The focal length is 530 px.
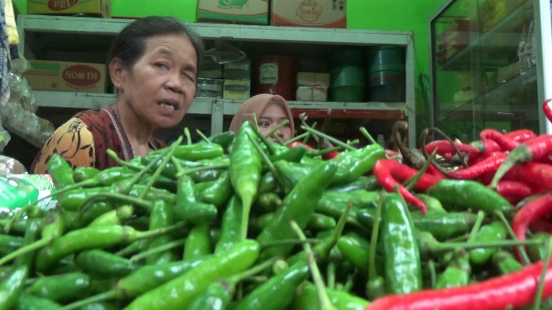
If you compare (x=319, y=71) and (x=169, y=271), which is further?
(x=319, y=71)

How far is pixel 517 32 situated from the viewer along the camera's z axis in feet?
9.65

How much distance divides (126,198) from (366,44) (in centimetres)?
302

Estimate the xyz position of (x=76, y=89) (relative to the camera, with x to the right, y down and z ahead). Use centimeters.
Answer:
(-126, -42, 336)

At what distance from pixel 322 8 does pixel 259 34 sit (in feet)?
1.59

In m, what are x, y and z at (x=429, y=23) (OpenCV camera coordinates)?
(1.15, -0.99, 3.99)

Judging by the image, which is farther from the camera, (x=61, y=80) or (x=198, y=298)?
(x=61, y=80)

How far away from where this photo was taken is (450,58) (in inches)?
147

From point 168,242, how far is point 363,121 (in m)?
3.13

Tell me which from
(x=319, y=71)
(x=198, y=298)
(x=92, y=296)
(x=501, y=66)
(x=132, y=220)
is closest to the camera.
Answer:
(x=198, y=298)

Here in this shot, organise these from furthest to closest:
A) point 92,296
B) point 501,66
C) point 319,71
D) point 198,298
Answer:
point 319,71
point 501,66
point 92,296
point 198,298

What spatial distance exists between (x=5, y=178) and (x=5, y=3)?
4.32ft

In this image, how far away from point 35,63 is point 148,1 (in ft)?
3.45

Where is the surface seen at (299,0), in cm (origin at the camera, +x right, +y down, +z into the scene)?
(16, -104, 356)

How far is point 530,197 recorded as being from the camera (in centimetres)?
75

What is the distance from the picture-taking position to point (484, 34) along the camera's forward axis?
330 cm

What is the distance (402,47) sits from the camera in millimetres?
3580

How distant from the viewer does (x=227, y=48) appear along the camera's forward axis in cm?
355

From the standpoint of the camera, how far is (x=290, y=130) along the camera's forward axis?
2.57 meters

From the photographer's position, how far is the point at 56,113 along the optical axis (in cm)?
360

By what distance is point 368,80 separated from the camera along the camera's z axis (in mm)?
3613

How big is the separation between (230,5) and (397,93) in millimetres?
1249

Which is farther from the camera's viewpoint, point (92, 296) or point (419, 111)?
point (419, 111)
